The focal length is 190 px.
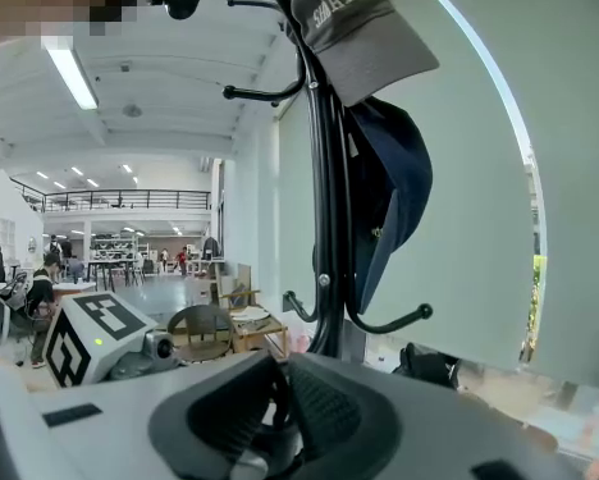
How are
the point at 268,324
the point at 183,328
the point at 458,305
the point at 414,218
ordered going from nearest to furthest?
the point at 414,218, the point at 458,305, the point at 268,324, the point at 183,328

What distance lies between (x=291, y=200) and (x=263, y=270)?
0.697 metres

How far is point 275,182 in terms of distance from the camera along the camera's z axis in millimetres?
1872

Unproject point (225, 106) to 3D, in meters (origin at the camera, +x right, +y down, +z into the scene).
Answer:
(-0.867, -1.651, 2.059)

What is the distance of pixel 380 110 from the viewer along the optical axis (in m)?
0.196

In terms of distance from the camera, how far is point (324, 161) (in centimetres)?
21.5

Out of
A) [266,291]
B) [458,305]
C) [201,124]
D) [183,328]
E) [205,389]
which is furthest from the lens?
[201,124]

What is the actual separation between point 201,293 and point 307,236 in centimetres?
214.1

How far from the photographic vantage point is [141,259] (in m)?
2.941

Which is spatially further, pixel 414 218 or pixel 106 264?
pixel 106 264

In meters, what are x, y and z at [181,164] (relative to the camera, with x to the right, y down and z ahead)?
(-2.240, -1.504, 3.265)

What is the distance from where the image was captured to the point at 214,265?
2.904 m

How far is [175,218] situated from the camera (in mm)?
3219

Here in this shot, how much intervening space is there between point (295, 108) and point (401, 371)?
6.662 feet

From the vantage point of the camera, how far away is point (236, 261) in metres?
2.556

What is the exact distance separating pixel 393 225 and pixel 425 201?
50mm

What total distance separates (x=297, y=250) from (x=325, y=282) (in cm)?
134.7

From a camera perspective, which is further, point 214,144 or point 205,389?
point 214,144

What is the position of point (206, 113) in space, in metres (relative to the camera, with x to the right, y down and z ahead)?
(-1.137, -1.634, 2.097)

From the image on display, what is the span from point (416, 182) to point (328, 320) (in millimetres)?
167

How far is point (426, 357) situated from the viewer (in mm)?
587

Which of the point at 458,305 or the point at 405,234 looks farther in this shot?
the point at 458,305

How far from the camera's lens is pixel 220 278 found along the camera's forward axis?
8.700ft
